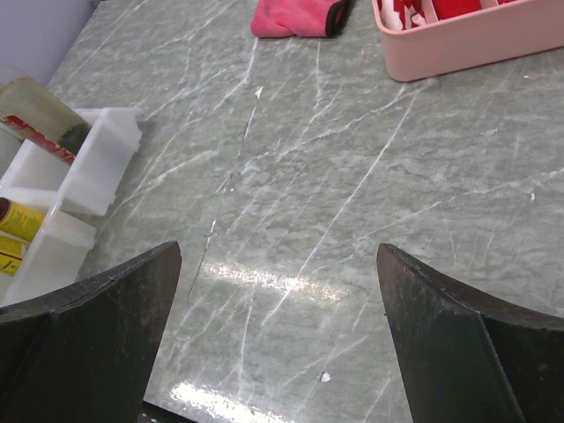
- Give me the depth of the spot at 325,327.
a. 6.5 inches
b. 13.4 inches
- b
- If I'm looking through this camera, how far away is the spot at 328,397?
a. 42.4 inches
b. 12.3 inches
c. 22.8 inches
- b
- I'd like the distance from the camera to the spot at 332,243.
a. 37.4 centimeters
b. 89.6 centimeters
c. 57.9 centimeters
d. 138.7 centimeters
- a
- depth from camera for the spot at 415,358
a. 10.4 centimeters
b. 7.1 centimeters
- a
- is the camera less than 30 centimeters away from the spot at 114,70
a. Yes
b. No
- b
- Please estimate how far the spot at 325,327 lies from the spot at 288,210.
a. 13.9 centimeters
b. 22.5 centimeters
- a
